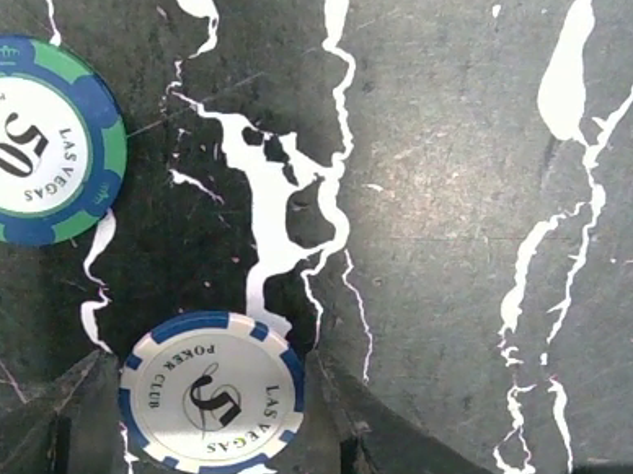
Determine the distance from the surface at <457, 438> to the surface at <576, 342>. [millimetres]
35

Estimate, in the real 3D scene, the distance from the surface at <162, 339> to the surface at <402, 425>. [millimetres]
60

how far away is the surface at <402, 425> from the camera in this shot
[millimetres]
101

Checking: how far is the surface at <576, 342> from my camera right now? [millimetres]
160

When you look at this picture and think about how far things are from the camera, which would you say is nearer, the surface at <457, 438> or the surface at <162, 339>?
surface at <162, 339>

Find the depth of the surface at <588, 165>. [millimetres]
144

